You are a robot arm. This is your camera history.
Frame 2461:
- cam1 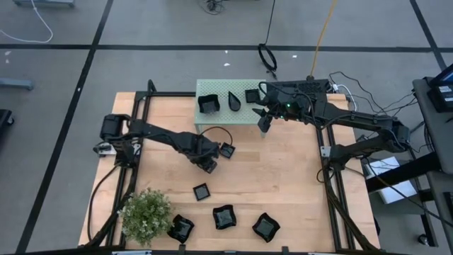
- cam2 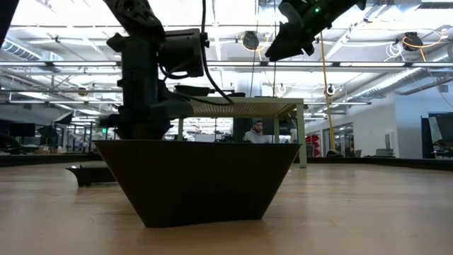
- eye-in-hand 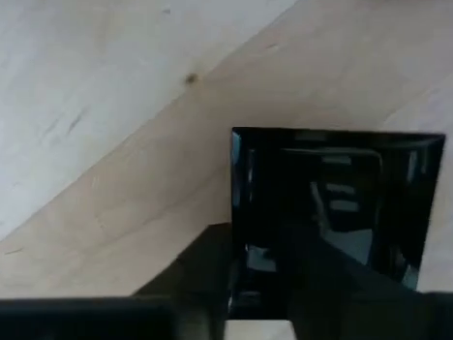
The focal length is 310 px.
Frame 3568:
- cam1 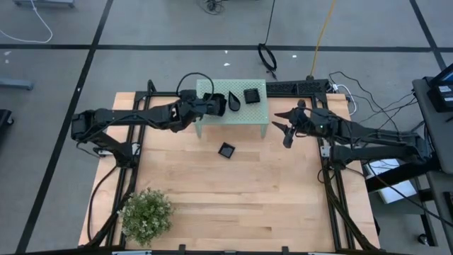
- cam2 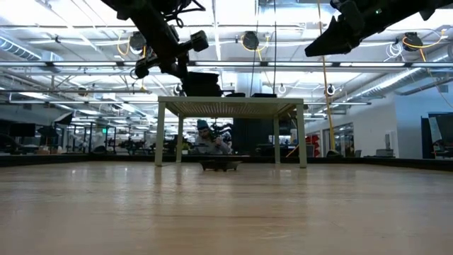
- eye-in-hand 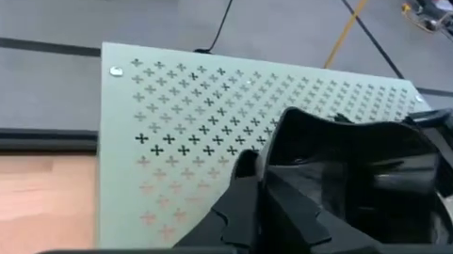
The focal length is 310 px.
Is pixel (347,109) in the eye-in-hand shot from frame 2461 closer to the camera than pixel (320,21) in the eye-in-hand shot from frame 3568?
yes

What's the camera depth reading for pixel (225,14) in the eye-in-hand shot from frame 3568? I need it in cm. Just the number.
222.5

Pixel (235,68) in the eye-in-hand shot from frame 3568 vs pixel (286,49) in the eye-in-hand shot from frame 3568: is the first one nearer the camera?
yes

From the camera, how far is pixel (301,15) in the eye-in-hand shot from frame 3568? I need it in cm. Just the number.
265.7

